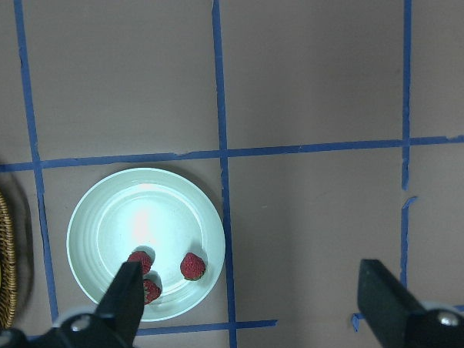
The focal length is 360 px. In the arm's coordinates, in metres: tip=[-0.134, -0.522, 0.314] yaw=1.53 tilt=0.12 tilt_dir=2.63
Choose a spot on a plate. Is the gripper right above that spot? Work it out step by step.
Plate: at (148, 215)
Spot straight below the gripper: (225, 189)
Gap right in the image ≈ -0.099 m
Gap up in the image ≈ -0.030 m
Image right, in the arm's axes = (cos(yaw), sin(yaw)) = (cos(1.53), sin(1.53)) = (0.041, 0.999)
Image up, in the arm's axes = (-sin(yaw), cos(yaw)) = (-0.999, 0.041)
Move = gap right × image right + gap up × image up = -0.099 × (0.041, 0.999) + (-0.030) × (-0.999, 0.041) = (0.026, -0.100) m
Target = tip + move = (-0.134, -0.522) + (0.026, -0.100) = (-0.108, -0.622) m
Length of the move = √(0.026² + (-0.100)²) = 0.103 m
Lined up (within 0.02 m)? 0.103 ≥ 0.02, so no
